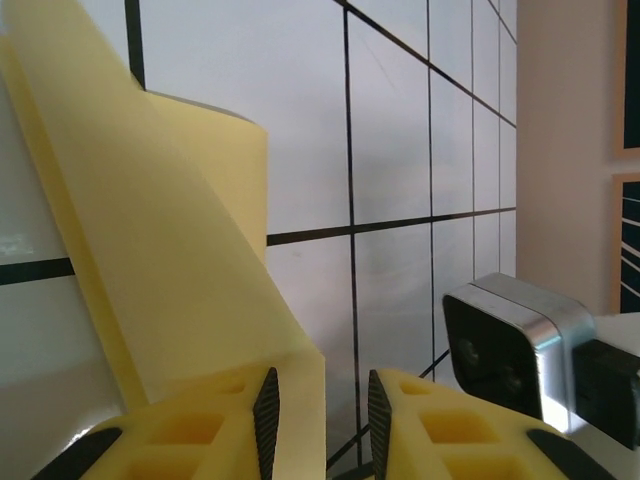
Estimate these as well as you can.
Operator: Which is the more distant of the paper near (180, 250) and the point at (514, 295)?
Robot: point at (514, 295)
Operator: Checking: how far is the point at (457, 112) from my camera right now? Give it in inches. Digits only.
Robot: 11.9
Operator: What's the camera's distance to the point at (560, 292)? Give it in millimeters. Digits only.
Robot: 528
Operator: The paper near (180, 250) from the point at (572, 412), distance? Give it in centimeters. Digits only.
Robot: 11.5
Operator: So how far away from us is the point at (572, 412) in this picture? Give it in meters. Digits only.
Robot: 0.108
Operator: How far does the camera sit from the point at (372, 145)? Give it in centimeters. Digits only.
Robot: 19.6
